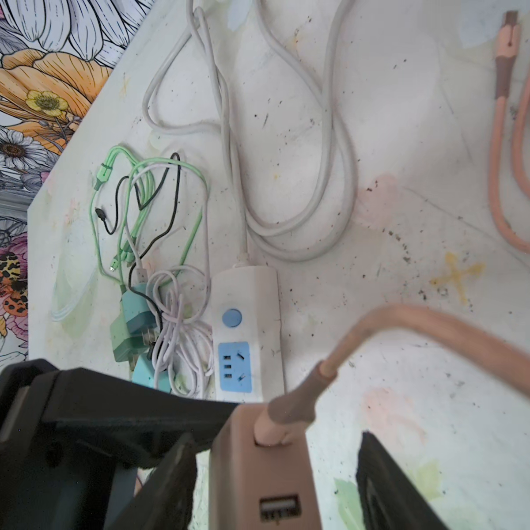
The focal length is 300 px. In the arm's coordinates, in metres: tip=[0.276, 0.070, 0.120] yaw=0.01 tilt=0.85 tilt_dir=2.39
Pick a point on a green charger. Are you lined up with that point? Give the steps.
Green charger: at (122, 338)
Going straight down, the gripper lands at: (273, 450)
Error right in the image: about -0.292 m
Error up in the image: about 0.008 m
Image right, in the arm's axes = (cos(yaw), sin(yaw)) = (cos(0.01), sin(0.01)) = (1.000, 0.010)
Image up, in the arm's axes = (-sin(yaw), cos(yaw)) = (-0.010, 1.000)
Move = error right * image right + error up * image up = -0.292 * (1.000, 0.010) + 0.008 * (-0.010, 1.000) = (-0.292, 0.005) m
Goal = tip + move = (0.276, 0.070) + (-0.292, 0.005) = (-0.016, 0.075) m
Distance to move = sqrt((-0.292)^2 + 0.005^2) = 0.292 m
Lined up (within 0.02 m)? 0.292 >= 0.02, so no
